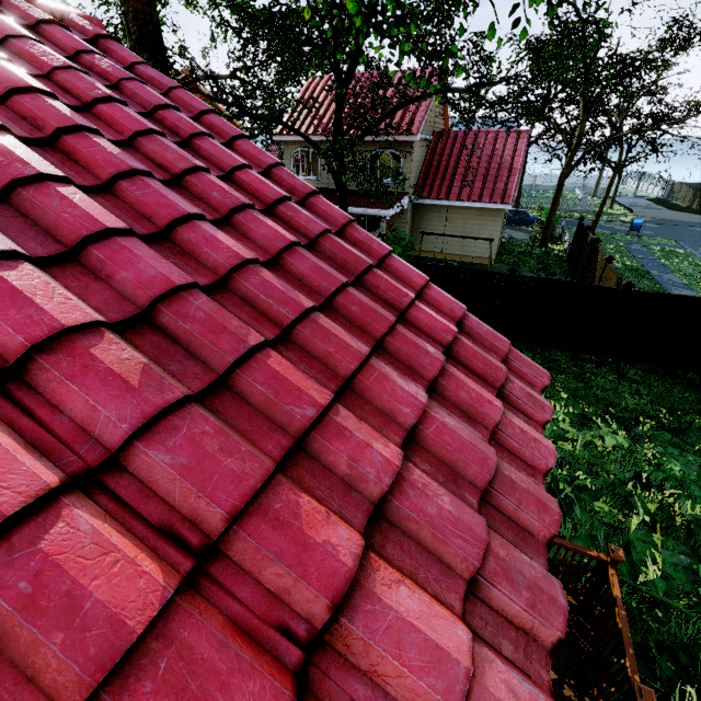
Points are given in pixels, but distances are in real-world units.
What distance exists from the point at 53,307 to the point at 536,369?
3.66m

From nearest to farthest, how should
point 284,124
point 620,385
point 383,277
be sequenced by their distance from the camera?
point 383,277 < point 620,385 < point 284,124

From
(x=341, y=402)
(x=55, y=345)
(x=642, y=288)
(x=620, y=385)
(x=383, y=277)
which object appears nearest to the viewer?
(x=55, y=345)

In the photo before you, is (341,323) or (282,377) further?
(341,323)

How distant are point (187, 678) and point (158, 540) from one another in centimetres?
40

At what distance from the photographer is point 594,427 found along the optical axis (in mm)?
8156

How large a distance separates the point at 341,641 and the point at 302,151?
2579 cm

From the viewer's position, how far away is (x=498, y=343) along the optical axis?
3.42 metres

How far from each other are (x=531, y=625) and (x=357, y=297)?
2141 mm

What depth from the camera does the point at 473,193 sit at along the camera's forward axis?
18672mm

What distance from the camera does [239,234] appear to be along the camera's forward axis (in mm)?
2617

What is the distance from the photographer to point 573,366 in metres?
10.5

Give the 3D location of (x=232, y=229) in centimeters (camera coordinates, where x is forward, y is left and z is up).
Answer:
(263, 88, 91)

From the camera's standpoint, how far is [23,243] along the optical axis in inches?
65.6

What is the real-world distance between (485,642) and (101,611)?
149 cm

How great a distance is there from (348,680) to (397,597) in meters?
0.30

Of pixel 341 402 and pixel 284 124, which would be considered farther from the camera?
pixel 284 124

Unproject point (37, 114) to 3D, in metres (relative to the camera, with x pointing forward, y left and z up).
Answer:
(2.27, 2.02, 1.53)

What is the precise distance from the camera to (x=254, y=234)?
8.64 feet

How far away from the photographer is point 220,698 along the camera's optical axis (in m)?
0.95

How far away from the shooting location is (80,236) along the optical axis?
1.77 meters

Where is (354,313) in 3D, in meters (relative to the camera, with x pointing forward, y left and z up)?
(2.59, -0.03, 0.27)
